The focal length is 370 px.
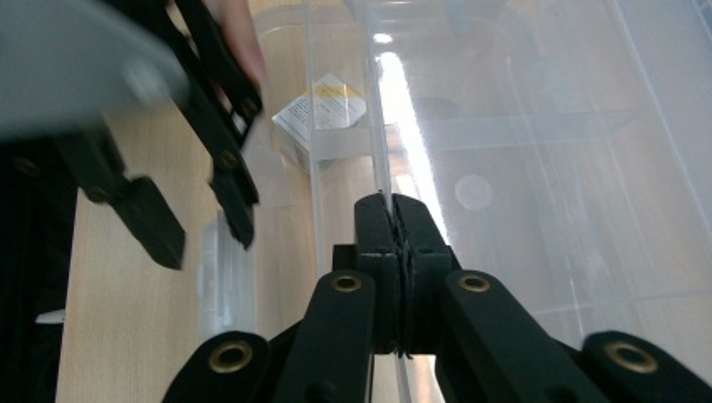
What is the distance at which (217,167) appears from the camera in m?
0.15

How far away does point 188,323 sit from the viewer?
0.26m

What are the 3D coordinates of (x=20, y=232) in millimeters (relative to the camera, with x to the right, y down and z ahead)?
(-291, 27, 315)

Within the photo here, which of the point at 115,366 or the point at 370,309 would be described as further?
the point at 115,366

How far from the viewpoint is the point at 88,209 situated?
0.28m

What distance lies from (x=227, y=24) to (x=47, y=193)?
0.36 m

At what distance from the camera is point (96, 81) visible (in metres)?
0.06

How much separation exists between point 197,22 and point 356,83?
179 millimetres

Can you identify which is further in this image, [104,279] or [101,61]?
[104,279]

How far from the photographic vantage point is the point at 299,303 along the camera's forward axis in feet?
0.89

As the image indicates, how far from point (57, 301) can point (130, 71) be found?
356 mm

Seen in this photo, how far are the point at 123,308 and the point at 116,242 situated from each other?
5.0cm

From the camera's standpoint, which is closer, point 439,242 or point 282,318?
point 439,242

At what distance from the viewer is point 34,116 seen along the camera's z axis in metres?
0.07

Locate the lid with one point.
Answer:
(380, 126)

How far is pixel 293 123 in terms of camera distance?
270mm

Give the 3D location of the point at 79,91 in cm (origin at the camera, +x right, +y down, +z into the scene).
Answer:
(-4.9, -2.0, 6.5)

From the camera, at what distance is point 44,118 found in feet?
0.22
